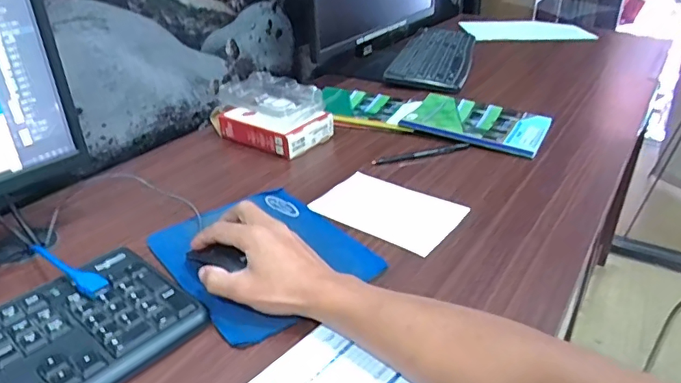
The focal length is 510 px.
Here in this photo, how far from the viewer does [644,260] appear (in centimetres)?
188.0

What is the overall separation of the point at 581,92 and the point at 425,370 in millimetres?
899

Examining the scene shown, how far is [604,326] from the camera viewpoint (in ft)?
4.78

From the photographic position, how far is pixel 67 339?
0.41 m

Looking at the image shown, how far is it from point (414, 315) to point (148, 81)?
1.913 feet

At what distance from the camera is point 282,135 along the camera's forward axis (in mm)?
721

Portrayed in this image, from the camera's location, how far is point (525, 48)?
1.25 metres

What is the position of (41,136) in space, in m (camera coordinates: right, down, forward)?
(-0.308, -0.057, 0.522)

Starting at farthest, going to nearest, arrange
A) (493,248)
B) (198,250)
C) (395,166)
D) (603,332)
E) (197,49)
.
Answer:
1. (603,332)
2. (197,49)
3. (395,166)
4. (493,248)
5. (198,250)

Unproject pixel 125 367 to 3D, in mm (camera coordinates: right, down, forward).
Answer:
(-167, 136, 392)

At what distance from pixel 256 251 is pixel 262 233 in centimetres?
1.8

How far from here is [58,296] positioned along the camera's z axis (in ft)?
1.47

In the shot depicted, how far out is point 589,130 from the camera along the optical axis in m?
0.84

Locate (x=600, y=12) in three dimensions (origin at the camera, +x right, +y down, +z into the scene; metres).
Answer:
(1.254, -0.862, 2.440)

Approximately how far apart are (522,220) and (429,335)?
0.840ft

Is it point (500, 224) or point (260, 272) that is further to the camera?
point (500, 224)

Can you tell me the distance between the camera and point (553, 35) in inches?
61.26

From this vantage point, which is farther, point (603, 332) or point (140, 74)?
point (603, 332)

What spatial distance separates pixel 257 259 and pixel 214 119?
1.405ft

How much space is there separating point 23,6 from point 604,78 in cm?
129.6

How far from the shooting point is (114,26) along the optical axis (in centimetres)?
69.9

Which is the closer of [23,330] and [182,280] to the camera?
[23,330]

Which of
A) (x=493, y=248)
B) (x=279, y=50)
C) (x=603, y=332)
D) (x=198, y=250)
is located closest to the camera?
(x=198, y=250)
